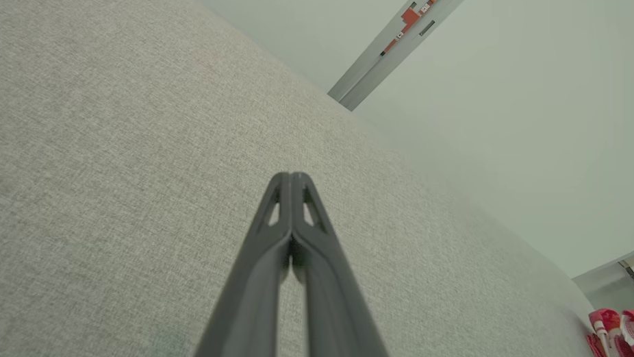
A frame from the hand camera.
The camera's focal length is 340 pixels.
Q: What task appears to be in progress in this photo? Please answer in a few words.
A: No clear task; gripper over empty surface
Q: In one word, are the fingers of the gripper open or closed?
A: Closed
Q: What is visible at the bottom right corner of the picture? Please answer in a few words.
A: A red and white item, partly visible
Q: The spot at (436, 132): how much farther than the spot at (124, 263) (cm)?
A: 66.7 cm
